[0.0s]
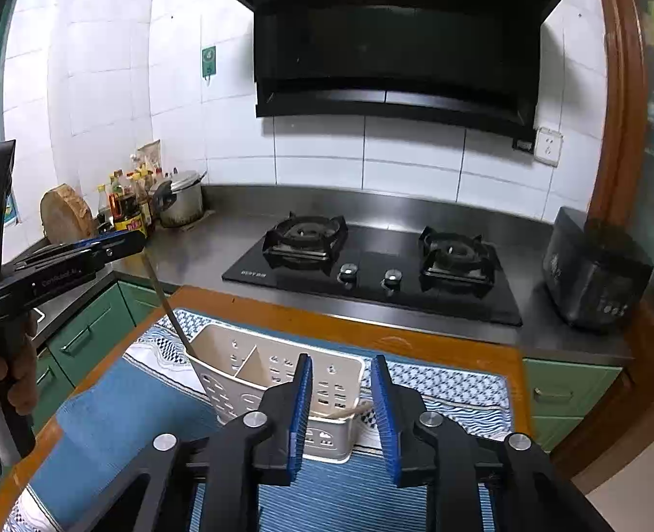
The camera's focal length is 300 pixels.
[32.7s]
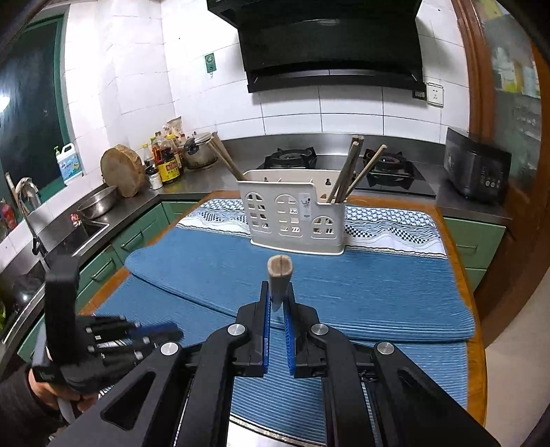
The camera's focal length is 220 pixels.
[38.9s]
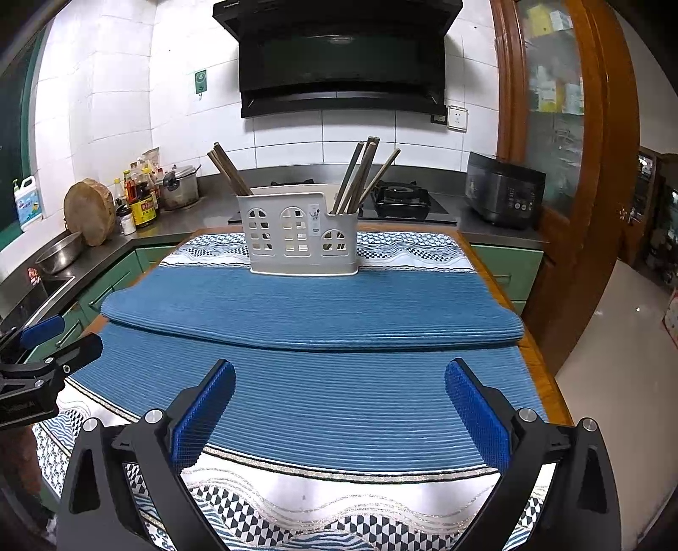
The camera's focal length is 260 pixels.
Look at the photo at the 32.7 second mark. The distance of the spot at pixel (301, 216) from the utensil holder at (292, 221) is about 2.1 centimetres.
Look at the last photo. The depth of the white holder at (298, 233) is 39.8 centimetres.
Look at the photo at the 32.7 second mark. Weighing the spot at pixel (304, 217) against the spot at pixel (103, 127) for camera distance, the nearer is the spot at pixel (304, 217).
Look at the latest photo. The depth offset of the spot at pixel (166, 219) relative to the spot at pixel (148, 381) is 67.6 centimetres.
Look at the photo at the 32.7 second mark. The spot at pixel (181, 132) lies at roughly 130.4 centimetres from the camera.
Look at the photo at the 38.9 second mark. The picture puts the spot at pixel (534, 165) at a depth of 77.6 centimetres.
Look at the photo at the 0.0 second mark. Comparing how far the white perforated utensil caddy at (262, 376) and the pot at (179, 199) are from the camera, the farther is the pot.
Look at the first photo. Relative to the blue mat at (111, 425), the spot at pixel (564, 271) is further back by 22.9 centimetres.
